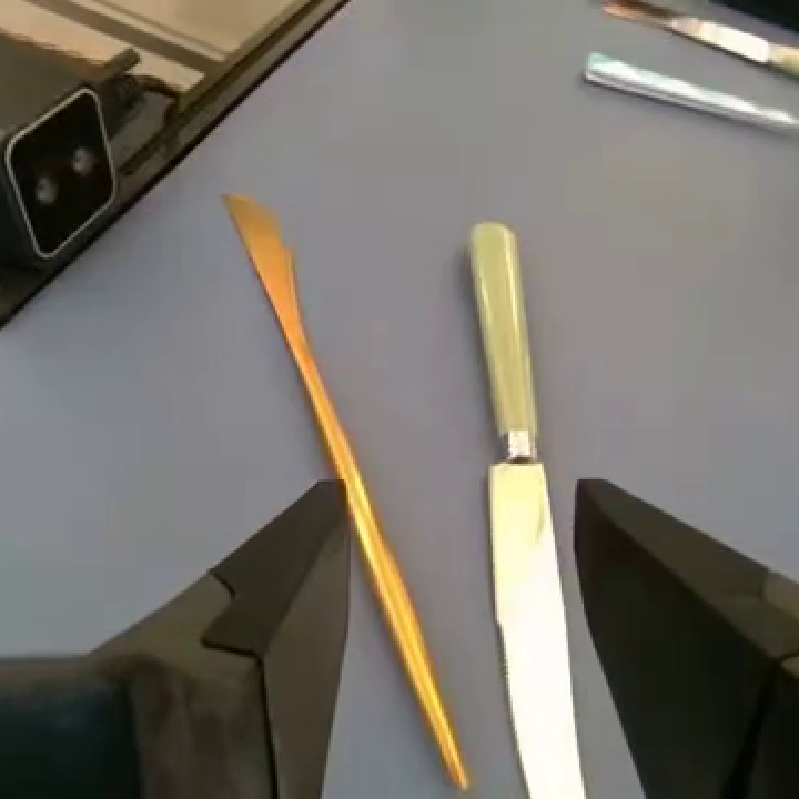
> Which side of the tan knife located at (369, 533), left or right from the camera's view, is nearer to the green-handled knife located at (504, 358) for a hand to reach in?
right
> Taking image rows numbered from the bottom, is the row of the green-handled knife located at (504, 358) minus the row of the tan knife located at (369, 533) positive or negative?
positive
> From which side of the photo should a sideways-moving cover start so that the green-handled knife located at (504, 358) stays visible longer than the tan knife located at (369, 533), left or right?
left
